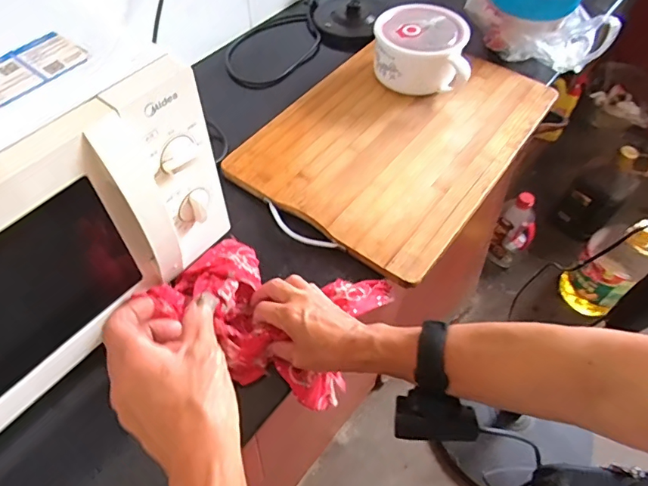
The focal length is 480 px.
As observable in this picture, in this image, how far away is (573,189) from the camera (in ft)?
4.744

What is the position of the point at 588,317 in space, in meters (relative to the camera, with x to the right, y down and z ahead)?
(0.731, 0.203, 1.364)

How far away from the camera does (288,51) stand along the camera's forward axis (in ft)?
2.824

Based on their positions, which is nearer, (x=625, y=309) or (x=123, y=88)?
(x=123, y=88)

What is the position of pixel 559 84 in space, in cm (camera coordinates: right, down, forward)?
(70.7, -47.9, 144.4)

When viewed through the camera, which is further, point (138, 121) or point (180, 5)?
point (180, 5)

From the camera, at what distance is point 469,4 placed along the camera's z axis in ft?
2.725

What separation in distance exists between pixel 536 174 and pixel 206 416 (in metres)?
1.441

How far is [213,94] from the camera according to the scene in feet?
2.724

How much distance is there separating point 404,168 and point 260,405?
359mm

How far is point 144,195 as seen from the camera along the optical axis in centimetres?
41.4

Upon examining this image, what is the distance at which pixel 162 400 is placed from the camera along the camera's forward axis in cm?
27.5

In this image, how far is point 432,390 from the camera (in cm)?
41.9

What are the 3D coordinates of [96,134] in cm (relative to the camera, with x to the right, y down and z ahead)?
(-17.7, -8.5, 36.3)

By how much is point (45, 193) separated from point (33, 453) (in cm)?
26.8

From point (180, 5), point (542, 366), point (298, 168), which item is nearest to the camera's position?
point (542, 366)

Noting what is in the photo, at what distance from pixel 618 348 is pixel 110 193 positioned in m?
0.397

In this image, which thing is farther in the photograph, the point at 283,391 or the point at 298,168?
the point at 298,168

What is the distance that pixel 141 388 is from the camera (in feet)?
0.911

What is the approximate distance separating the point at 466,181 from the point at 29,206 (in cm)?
50.2

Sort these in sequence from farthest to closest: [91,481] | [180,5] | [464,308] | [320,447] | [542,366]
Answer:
1. [464,308]
2. [320,447]
3. [180,5]
4. [91,481]
5. [542,366]

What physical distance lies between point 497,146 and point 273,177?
319 mm

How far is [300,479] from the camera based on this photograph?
3.784 ft
